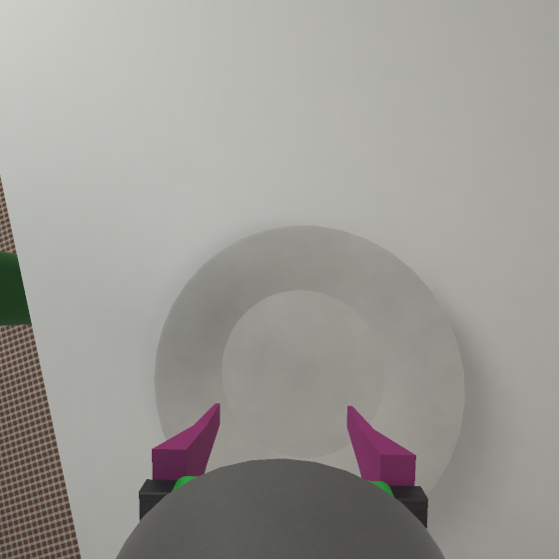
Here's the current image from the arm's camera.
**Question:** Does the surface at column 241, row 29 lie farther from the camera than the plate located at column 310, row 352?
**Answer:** Yep.

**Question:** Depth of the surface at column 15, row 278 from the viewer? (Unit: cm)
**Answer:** Somewhere near 34 centimetres.

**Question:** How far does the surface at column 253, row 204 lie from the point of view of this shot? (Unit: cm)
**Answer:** Around 23 centimetres.

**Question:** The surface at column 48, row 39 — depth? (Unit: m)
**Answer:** Depth: 0.28 metres.

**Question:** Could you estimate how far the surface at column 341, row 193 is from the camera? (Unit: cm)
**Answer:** 22 centimetres.

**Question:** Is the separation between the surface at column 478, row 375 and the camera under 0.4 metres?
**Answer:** Yep.

